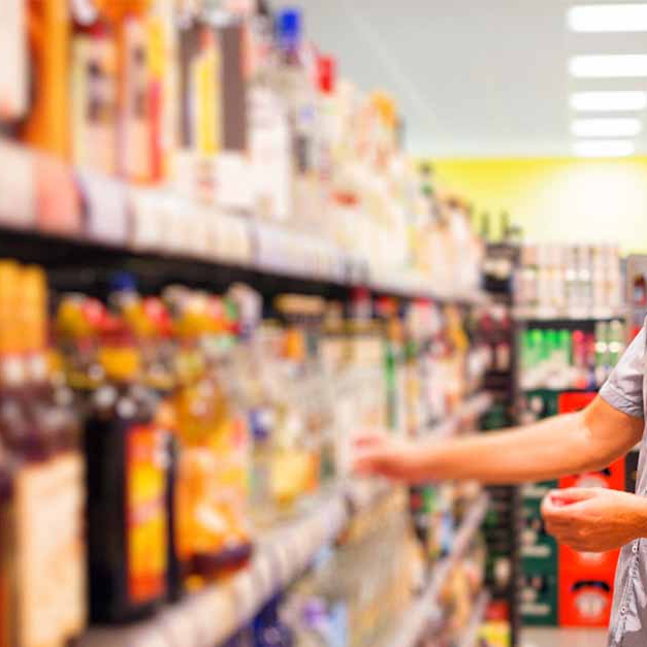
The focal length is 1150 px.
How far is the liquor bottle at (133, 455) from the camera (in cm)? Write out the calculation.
Endpoints: (124, 323), (131, 620)
True size ≈ 30.1 cm
Size in the image = √((131 − 124)² + (620 − 323)²) = 297 px
Depth = focal length × true size ÷ size in the image = 1150 × 30.1 ÷ 297 = 116.5 cm
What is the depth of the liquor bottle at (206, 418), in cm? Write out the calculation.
Endpoints: (204, 295), (211, 578)
True size ≈ 34.7 cm
Size in the image = √((211 − 204)² + (578 − 295)²) = 283 px
Depth = focal length × true size ÷ size in the image = 1150 × 34.7 ÷ 283 = 141.0 cm
